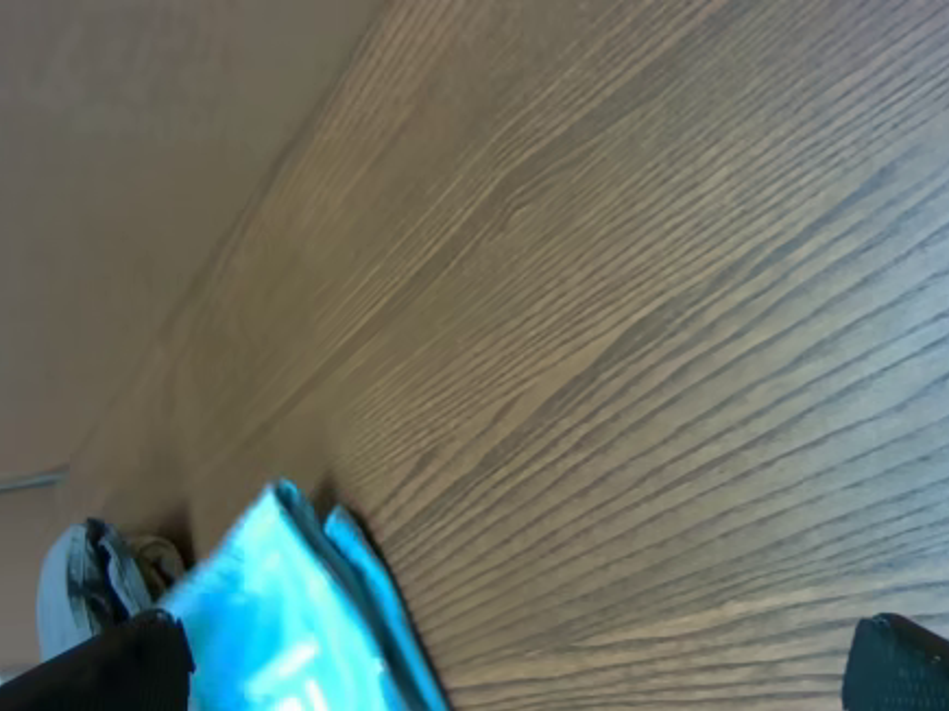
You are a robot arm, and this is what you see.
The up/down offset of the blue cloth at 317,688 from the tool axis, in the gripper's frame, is 10.4in down.
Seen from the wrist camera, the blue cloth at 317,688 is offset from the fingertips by 4.7in to the left.
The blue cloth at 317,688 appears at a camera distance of 16.4in.
